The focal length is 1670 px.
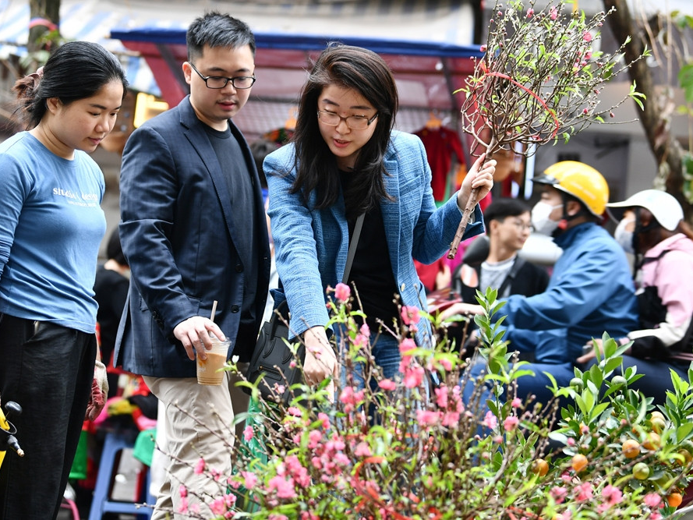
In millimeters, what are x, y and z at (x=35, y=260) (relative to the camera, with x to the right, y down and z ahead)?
(-965, 2, 5187)

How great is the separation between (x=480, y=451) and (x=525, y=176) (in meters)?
9.57

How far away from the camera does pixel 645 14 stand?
11.6m

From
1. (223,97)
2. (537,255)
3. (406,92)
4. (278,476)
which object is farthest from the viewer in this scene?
(537,255)

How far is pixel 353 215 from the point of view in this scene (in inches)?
215

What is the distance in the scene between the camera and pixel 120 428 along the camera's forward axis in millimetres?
9762

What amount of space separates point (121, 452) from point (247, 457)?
6588 mm

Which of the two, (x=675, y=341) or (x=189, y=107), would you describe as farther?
(x=675, y=341)

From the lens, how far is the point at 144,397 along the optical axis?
9646 millimetres

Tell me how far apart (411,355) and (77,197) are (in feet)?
8.80

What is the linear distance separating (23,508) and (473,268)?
6053 mm

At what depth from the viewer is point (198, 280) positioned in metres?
5.72

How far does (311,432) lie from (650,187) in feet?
46.0

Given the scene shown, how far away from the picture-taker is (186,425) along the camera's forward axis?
5675 millimetres

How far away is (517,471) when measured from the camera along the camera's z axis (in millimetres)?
3699

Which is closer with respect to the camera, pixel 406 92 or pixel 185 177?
pixel 185 177

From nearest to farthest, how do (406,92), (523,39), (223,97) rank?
1. (523,39)
2. (223,97)
3. (406,92)

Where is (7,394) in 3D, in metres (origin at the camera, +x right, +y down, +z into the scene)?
(-1.02, 0.40, 5.04)

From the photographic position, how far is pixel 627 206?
29.0 feet

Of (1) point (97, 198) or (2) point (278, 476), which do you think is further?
(1) point (97, 198)

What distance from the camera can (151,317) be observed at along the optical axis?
18.6 feet

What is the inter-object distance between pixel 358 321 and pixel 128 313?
0.98 m

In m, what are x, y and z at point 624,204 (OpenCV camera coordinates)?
(1.48, -0.29, 8.92)
